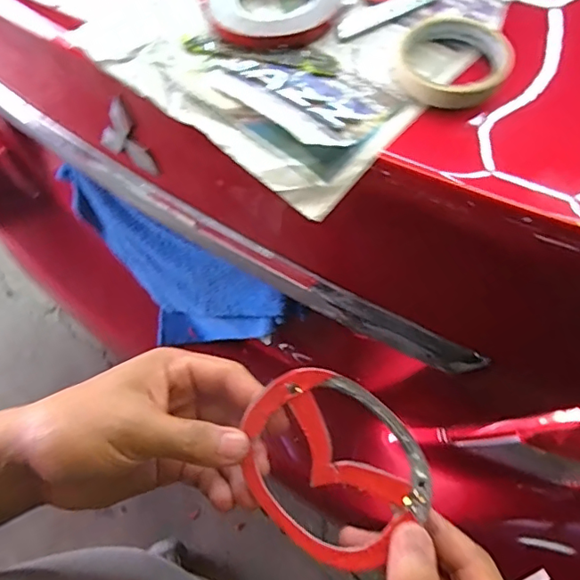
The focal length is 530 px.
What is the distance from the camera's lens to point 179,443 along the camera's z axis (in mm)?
279

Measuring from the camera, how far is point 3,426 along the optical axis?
29.5 cm

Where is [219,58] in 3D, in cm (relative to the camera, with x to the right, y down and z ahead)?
(-6.5, -21.2, 47.2)

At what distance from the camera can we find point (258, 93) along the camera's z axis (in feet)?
1.46

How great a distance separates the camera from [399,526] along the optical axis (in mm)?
268

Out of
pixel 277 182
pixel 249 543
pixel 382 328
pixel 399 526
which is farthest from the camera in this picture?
pixel 249 543

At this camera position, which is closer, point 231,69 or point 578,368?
point 231,69

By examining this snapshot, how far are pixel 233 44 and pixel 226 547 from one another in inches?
46.20

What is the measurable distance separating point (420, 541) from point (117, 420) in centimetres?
16.1

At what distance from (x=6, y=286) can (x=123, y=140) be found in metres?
1.38

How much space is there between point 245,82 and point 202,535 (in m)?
1.18

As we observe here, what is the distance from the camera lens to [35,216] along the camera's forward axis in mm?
1052

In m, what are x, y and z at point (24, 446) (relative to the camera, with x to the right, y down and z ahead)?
(-0.145, 0.085, 0.283)

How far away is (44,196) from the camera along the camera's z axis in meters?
1.03

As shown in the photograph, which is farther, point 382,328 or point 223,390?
point 382,328

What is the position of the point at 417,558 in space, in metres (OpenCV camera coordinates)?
(0.059, 0.124, 0.258)

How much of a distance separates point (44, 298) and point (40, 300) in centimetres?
2.2

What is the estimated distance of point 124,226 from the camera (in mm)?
774

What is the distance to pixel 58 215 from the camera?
1.06 meters

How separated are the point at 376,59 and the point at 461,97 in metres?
0.09

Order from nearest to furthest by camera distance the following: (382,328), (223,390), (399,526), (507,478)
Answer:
1. (399,526)
2. (223,390)
3. (382,328)
4. (507,478)

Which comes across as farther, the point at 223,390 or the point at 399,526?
the point at 223,390

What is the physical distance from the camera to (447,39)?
46.0 cm
